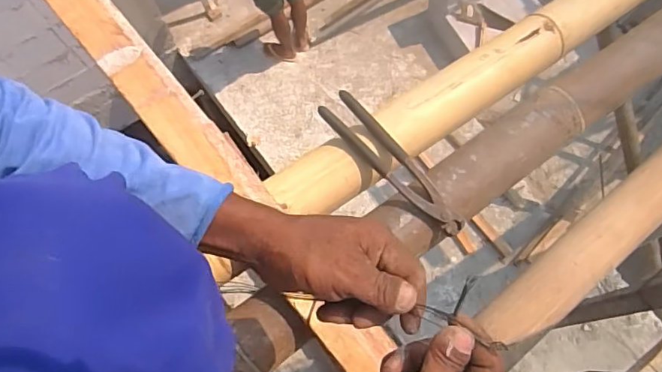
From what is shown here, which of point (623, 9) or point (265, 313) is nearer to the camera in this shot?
point (265, 313)

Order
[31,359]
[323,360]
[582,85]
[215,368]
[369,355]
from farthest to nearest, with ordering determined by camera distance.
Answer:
[323,360] > [582,85] > [369,355] > [215,368] > [31,359]

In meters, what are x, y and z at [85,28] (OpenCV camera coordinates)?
(-0.274, -0.177, 0.588)

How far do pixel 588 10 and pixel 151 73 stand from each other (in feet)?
2.018

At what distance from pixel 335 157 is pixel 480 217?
208.9cm

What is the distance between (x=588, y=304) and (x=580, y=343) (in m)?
1.572

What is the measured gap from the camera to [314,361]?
8.857 ft

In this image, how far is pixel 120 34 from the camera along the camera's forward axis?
0.589 metres

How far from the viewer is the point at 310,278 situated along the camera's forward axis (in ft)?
1.066

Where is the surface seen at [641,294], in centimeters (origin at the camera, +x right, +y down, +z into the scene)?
(53.6, 18.8, 84.3)

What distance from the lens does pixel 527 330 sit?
0.585 metres

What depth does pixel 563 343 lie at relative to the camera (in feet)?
7.781

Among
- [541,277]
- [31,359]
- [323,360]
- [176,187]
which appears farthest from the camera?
[323,360]

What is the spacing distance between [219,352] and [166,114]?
415 mm

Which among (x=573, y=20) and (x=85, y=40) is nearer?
(x=85, y=40)

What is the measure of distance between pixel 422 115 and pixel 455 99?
53 mm

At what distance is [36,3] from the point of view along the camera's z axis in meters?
2.320

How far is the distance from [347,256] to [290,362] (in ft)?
8.468

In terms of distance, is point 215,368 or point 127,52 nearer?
point 215,368

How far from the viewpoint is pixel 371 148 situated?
0.624 metres

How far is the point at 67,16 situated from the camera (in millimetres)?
590

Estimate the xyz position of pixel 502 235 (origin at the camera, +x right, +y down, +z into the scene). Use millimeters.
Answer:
(875, 255, 2534)

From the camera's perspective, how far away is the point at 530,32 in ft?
2.288
